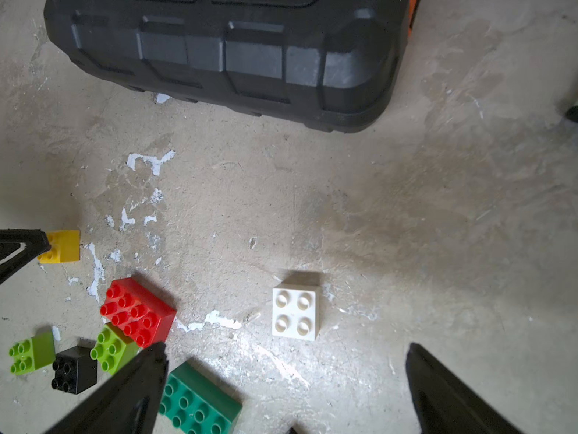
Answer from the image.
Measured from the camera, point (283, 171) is 20.7 cm away.
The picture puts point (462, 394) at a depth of 7.0 cm.
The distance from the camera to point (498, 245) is 16.5 cm.
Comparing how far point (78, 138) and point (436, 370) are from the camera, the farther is point (78, 138).
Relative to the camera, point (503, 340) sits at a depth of 16.1 cm.
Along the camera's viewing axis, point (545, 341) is 15.6 cm out.
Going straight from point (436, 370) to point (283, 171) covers 15.9 cm.
